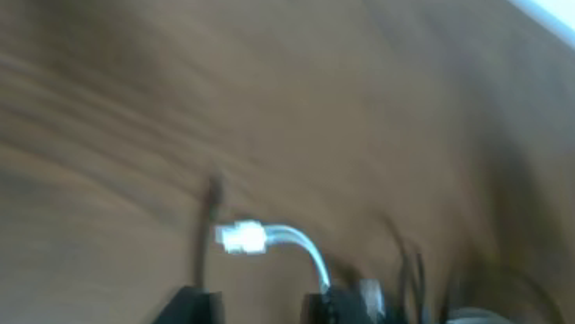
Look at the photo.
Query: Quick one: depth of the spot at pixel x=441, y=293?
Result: 43.6cm
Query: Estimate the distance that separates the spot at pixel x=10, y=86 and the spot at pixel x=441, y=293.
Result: 35.9cm
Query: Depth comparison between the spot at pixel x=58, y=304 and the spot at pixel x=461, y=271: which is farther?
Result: the spot at pixel x=461, y=271
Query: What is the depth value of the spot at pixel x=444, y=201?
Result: 46.0cm
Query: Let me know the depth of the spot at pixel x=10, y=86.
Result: 25.9cm
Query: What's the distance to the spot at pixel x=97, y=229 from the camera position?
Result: 27.6cm
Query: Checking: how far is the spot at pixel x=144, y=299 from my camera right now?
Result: 28.5cm
